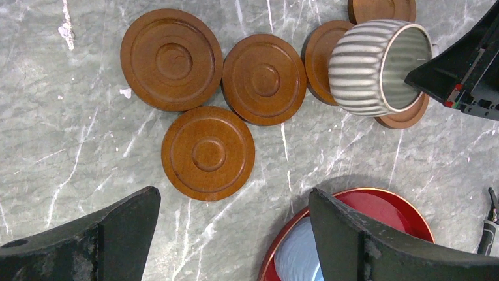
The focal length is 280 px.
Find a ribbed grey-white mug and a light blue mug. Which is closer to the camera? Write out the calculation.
Ribbed grey-white mug: pixel (381, 49), depth ≈ 26.1 cm
Light blue mug: pixel (297, 261), depth ≈ 31.2 cm
Depths: 26.1 < 31.2
Closer: ribbed grey-white mug
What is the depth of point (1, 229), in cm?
27.6
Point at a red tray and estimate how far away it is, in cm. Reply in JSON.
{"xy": [378, 202], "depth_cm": 41.0}
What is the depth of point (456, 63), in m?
0.26
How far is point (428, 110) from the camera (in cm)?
43.7
